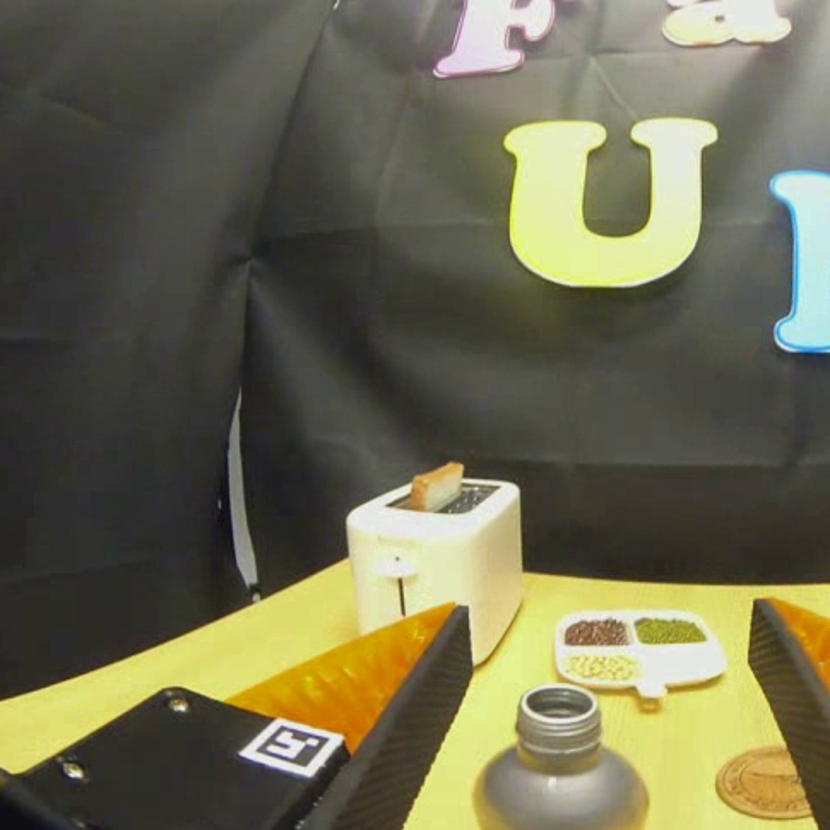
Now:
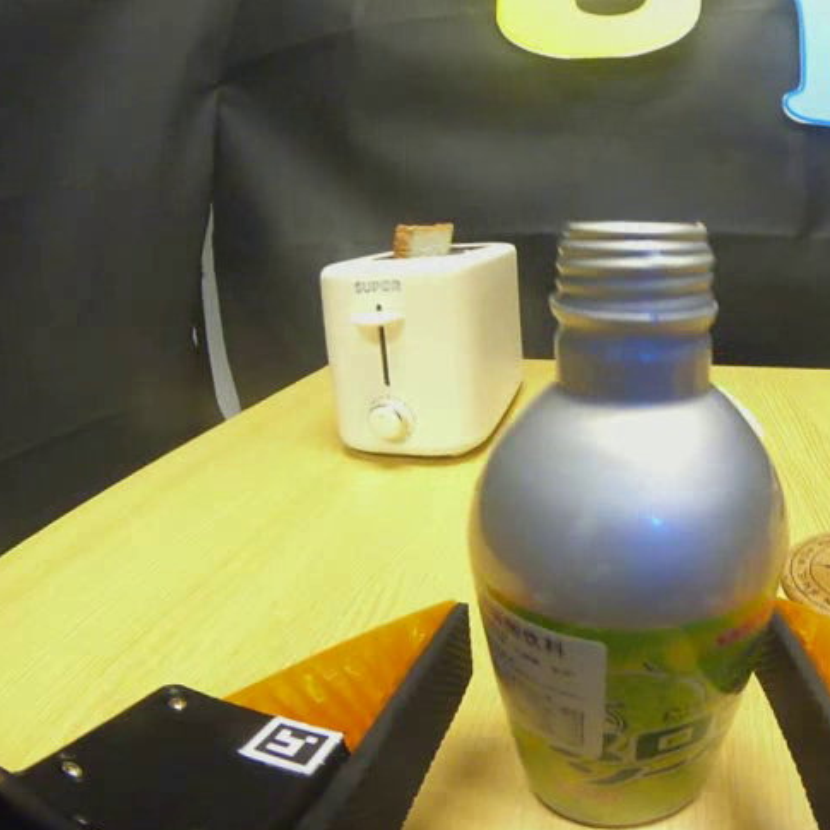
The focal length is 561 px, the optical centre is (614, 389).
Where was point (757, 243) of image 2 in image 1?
[747, 474]
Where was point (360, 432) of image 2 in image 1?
hidden
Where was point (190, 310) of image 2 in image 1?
[216, 480]
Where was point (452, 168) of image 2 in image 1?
[466, 387]
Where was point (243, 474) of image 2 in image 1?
[271, 671]
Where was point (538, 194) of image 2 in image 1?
[544, 421]
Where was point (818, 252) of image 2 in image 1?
[803, 472]
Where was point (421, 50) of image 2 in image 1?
[441, 262]
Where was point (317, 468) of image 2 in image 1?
hidden
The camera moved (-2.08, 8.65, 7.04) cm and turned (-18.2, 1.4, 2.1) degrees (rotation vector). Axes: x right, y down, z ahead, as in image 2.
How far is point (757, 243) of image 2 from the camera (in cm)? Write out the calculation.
Match in image 1: (747, 474)
Lens distortion: too large to triangulate
Estimated depth ≈ 65.2 cm
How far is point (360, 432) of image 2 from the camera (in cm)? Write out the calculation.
Match in image 1: hidden, so can't triangulate
Estimated depth ≈ 34.4 cm
